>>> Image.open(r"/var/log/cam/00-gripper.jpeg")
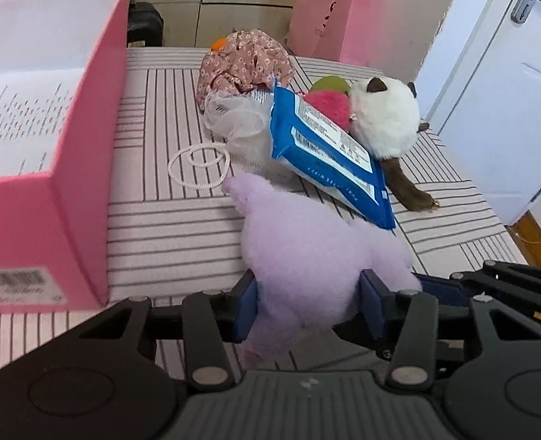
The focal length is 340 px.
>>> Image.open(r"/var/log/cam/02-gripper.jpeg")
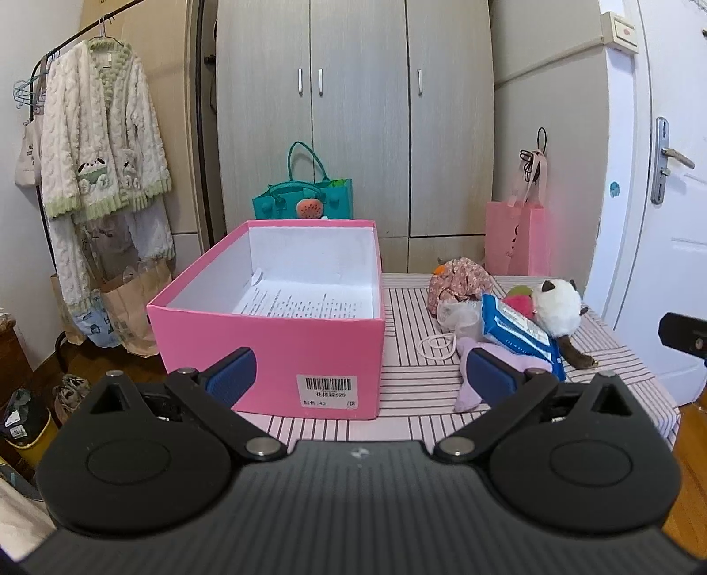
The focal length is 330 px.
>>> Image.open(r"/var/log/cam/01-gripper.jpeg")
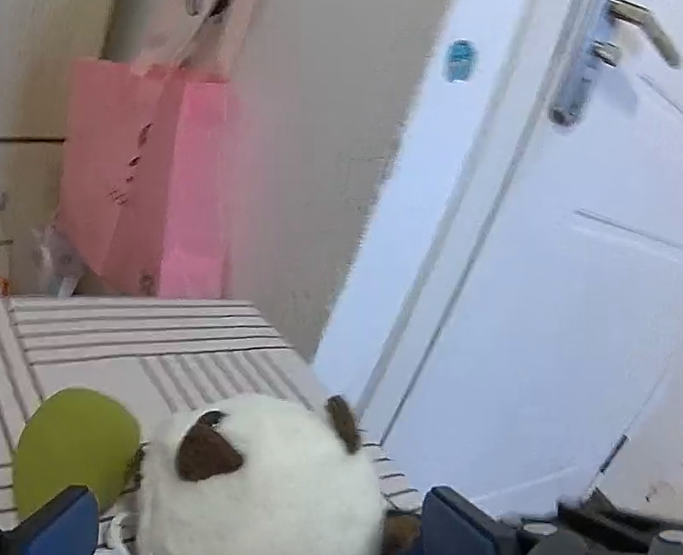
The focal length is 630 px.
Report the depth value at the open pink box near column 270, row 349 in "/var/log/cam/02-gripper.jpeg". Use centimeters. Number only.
24.8
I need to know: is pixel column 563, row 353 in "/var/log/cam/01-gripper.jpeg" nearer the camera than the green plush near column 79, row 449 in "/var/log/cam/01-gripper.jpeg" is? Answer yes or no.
no
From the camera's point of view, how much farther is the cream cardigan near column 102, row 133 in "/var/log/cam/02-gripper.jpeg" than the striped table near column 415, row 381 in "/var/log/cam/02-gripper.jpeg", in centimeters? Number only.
44.7
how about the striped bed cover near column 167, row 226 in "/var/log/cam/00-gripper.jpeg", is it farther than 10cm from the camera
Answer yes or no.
yes
